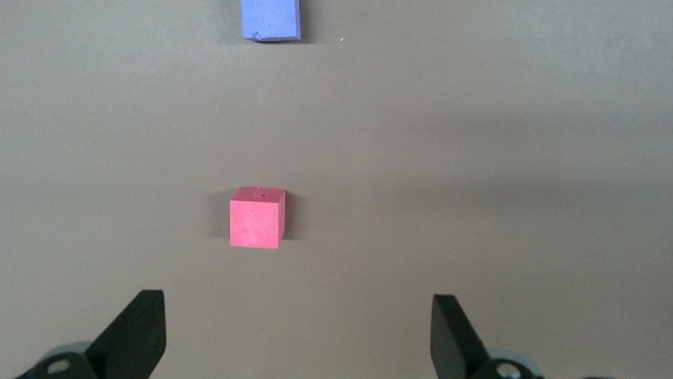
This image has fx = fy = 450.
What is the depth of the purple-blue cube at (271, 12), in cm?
50.2
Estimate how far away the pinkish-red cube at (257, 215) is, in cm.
58.3
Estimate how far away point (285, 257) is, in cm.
62.0
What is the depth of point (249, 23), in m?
0.51
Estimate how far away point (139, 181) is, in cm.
60.7
